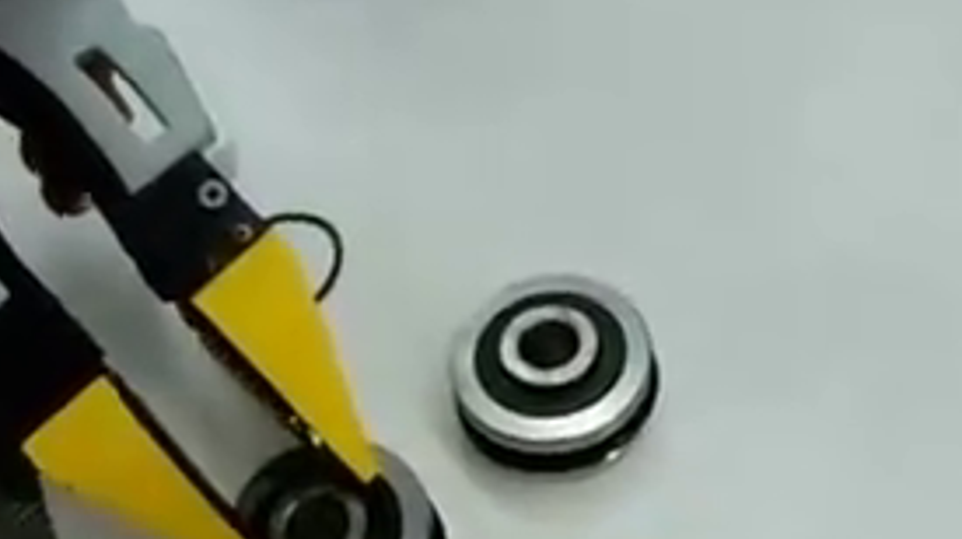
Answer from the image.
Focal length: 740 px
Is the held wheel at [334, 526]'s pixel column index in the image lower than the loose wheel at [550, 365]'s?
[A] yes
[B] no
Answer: A
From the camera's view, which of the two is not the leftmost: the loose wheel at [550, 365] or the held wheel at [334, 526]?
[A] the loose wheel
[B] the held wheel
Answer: A
